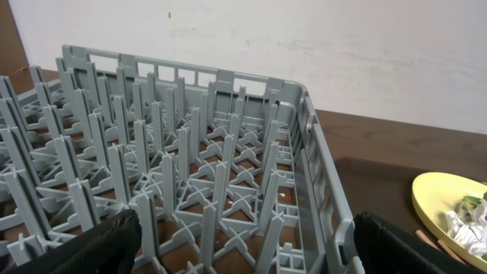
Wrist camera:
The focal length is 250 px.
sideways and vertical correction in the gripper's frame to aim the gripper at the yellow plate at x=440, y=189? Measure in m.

Right 0.310 metres; down 0.174 metres

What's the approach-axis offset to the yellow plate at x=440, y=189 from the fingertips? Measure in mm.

~244 millimetres

